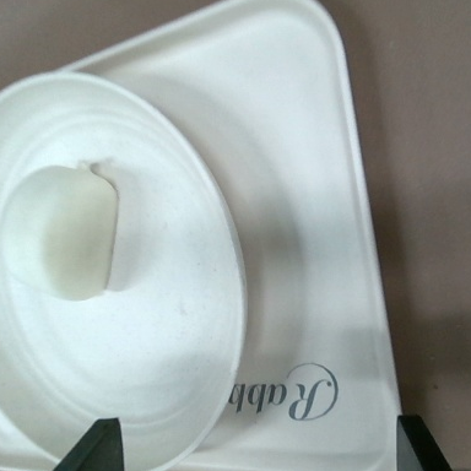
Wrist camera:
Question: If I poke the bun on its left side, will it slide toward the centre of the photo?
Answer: Yes

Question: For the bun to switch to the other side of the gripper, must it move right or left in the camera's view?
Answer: Right

